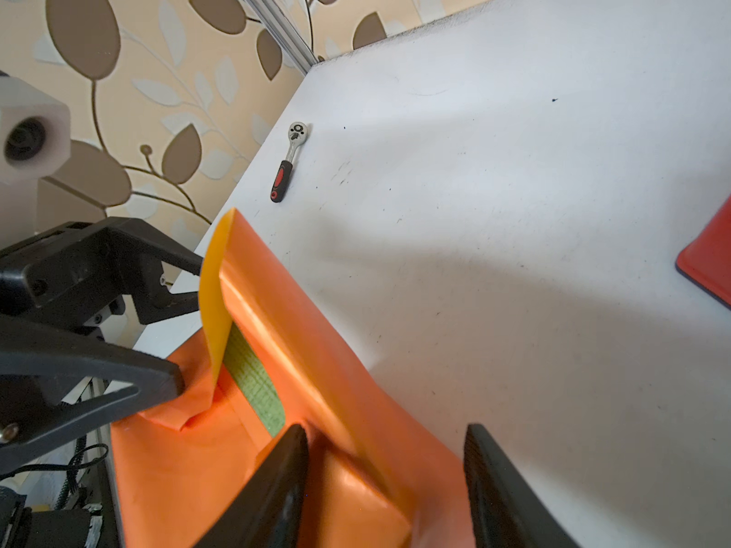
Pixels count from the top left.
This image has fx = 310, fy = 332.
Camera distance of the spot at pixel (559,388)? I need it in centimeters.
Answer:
The spot at pixel (559,388) sits about 17.0 centimeters away.
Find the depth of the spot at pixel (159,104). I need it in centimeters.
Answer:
I'd say 57.0 centimeters.
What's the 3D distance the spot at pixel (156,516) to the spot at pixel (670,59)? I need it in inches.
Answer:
I get 15.2 inches.
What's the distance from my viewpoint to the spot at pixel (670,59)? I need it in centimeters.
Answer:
The depth is 20.7 centimeters.
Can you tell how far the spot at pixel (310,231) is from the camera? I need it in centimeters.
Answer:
Roughly 39.2 centimeters.
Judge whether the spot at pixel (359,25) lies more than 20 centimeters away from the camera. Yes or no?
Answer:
Yes.
